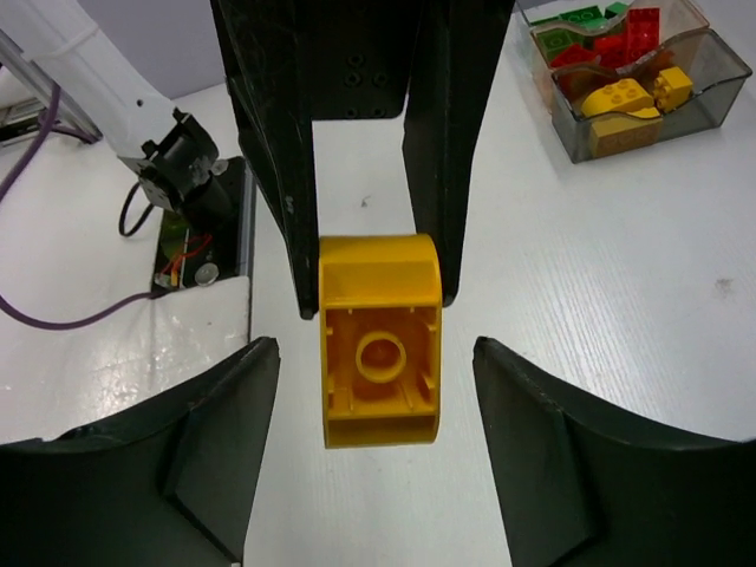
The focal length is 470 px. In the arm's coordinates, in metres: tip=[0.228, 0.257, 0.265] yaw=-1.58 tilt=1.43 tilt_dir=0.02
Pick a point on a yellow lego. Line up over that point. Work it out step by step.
Yellow lego: pixel (379, 280)
Where the gripper would land: (374, 346)
Offset right in the image ≈ 0.009 m
Offset up in the image ≈ 0.002 m
Image right, in the arm's axes = (cos(yaw), sin(yaw)) = (cos(-1.58), sin(-1.58)) = (-0.009, -1.000)
Image up, in the arm's axes = (-sin(yaw), cos(yaw)) = (1.000, -0.009)
Move = offset right × image right + offset up × image up = 0.009 × (-0.009, -1.000) + 0.002 × (1.000, -0.009) = (0.002, -0.009) m
Goal = tip + move = (0.228, 0.257) + (0.002, -0.009) = (0.230, 0.248) m
Distance to move = √(0.002² + (-0.009)²) = 0.009 m
Lined up to begin with (within 0.02 m)? 0.009 < 0.02, so yes
